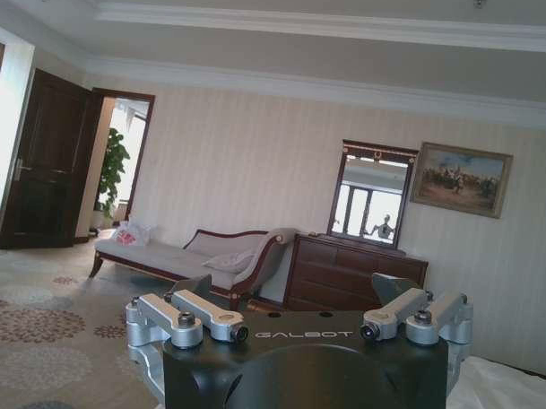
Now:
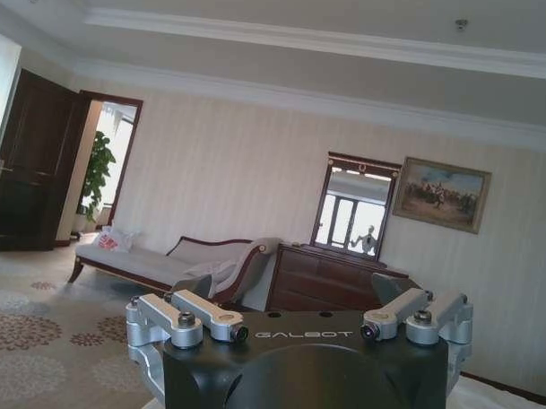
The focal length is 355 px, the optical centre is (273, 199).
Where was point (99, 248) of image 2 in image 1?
[117, 243]
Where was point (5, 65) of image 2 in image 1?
[20, 66]
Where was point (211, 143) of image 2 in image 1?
[224, 135]
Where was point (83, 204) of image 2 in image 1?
[100, 200]
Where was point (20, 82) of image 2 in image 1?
[34, 82]
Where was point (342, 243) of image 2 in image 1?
[358, 232]
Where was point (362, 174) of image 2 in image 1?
[377, 161]
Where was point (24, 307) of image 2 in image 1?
[48, 301]
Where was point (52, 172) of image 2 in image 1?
[69, 170]
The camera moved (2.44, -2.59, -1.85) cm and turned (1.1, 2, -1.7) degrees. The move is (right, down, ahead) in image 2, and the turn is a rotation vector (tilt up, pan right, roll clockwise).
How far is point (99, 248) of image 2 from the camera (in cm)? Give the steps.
Match in image 1: (117, 243)
Lens distortion: small
Corrected for the turn = (117, 243) rotated by (-1.1, -2, 1.7) degrees = (100, 246)
Shift in y = 246 - 248 = -2 px, too small to triangulate
Estimated depth ≈ 329.6 cm
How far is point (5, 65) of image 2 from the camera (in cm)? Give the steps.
Match in image 1: (20, 66)
Lens distortion: small
Corrected for the turn = (20, 66) rotated by (-1.1, -2, 1.7) degrees = (7, 63)
Shift in x = 7 - 5 = 2 px, too small to triangulate
Estimated depth ≈ 355.5 cm
